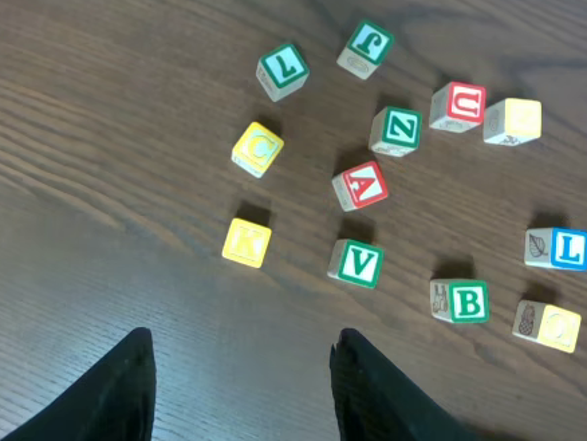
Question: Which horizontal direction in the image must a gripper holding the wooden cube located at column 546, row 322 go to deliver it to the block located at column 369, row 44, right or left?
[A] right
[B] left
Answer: B

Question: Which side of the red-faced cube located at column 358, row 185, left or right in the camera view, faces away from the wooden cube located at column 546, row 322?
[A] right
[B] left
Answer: B

